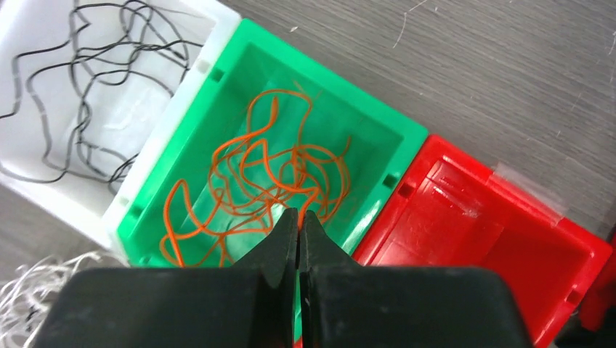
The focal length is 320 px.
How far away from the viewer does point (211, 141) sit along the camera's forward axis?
8.08 inches

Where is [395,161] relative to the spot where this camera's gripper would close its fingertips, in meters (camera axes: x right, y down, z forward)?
(0.053, -0.027, 0.022)

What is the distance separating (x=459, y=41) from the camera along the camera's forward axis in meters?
0.243

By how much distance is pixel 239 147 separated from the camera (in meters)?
0.245

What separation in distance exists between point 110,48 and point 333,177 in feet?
0.654

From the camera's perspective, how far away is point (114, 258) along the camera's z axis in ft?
0.848

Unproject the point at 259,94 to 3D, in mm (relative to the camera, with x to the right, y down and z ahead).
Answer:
(-34, -63, 239)

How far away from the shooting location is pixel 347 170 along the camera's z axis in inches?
9.47

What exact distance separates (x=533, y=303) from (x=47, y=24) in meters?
0.338

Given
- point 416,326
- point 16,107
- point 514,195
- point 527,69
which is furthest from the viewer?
point 527,69

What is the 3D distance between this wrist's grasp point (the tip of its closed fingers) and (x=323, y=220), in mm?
85

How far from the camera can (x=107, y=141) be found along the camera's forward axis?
0.249 metres

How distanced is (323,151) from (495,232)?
149 mm

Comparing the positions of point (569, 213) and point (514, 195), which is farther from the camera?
point (569, 213)

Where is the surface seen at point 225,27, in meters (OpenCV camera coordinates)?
(-0.043, -0.082, 0.171)

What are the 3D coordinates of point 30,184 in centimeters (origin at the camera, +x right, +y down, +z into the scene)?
(-18.7, 0.5, 21.2)

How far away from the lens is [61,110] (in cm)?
22.6

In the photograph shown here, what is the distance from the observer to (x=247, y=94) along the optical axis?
21.8cm

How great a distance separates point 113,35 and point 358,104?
19.3cm

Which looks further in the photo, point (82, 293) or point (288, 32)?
point (288, 32)

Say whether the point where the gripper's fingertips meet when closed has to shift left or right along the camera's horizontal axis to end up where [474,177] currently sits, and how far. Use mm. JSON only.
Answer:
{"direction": "right", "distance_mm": 96}

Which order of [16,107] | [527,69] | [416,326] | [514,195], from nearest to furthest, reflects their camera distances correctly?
[416,326] < [514,195] < [16,107] < [527,69]

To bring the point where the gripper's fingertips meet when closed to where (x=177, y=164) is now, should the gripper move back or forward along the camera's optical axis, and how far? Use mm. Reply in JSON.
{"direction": "forward", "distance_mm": 29}

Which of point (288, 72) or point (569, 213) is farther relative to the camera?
point (569, 213)

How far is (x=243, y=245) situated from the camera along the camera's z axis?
0.252 metres

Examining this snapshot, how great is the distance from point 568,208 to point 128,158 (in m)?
0.351

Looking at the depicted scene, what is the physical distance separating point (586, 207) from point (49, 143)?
41.5 centimetres
